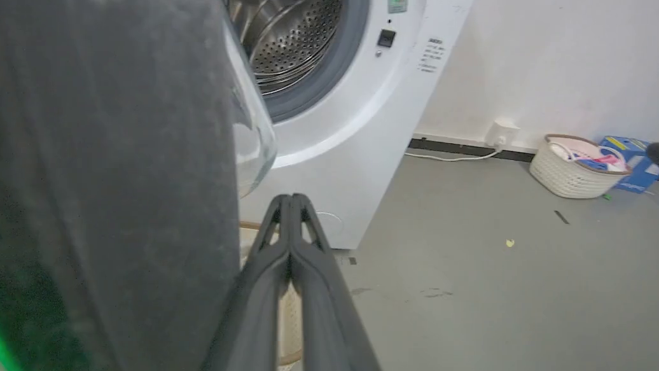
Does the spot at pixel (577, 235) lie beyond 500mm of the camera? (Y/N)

Y

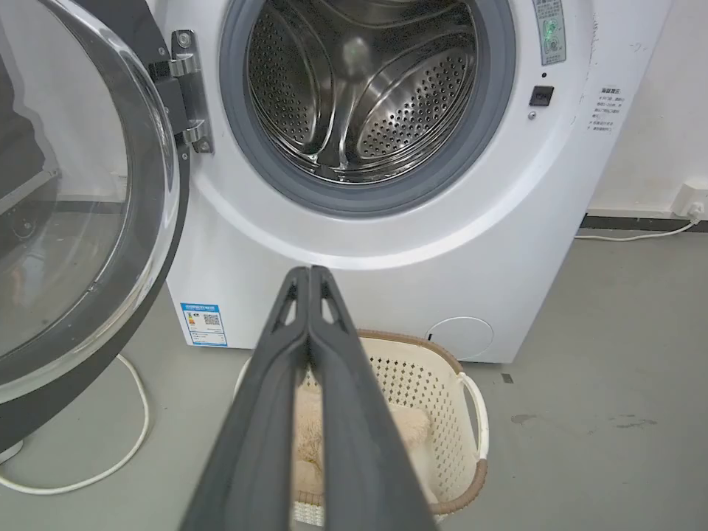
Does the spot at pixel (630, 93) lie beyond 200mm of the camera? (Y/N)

Y

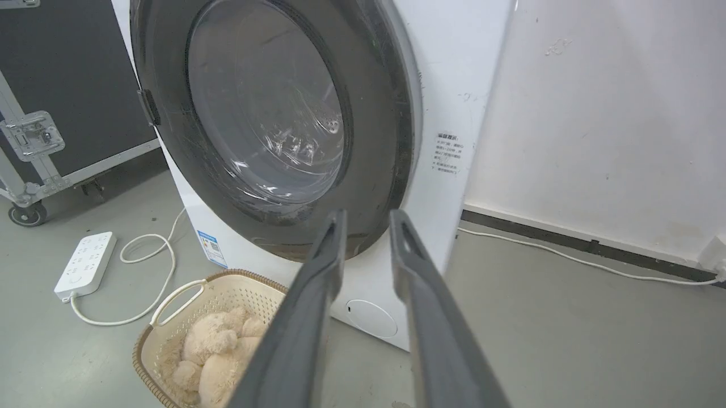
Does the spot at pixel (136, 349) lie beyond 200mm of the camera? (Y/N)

Y

